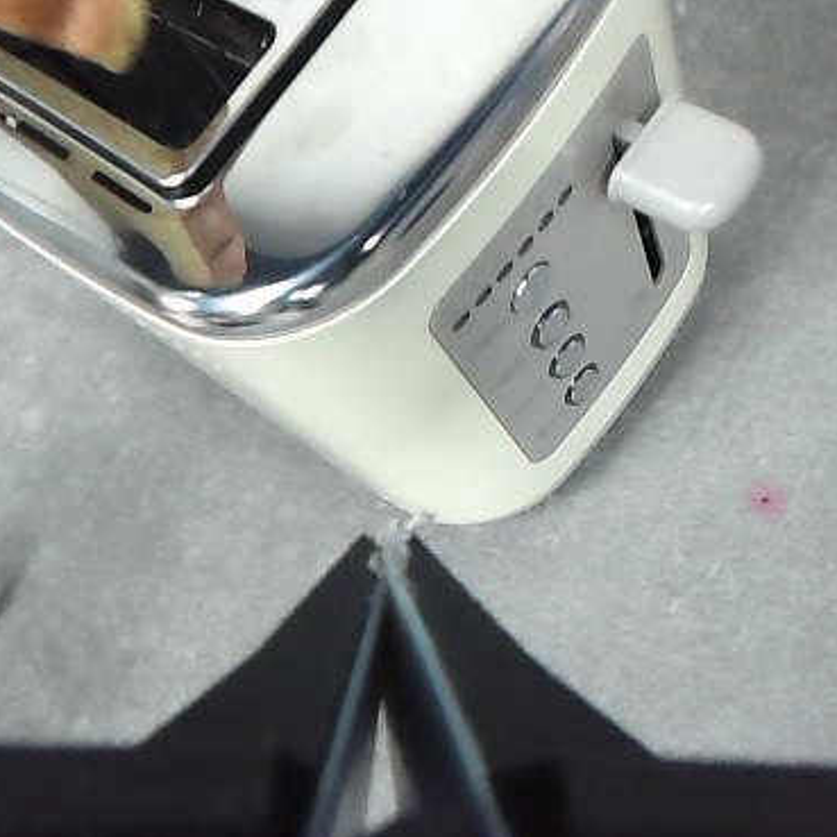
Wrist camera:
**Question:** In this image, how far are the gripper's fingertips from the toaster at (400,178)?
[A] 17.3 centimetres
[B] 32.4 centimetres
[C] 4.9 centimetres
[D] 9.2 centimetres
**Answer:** [D] 9.2 centimetres

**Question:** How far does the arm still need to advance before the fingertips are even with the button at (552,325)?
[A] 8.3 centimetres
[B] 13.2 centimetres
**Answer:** [B] 13.2 centimetres

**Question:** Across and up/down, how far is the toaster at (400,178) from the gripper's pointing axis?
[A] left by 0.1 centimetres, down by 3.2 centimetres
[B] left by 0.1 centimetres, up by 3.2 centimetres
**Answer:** [B] left by 0.1 centimetres, up by 3.2 centimetres

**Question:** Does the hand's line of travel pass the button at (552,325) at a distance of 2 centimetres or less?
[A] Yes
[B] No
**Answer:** [B] No

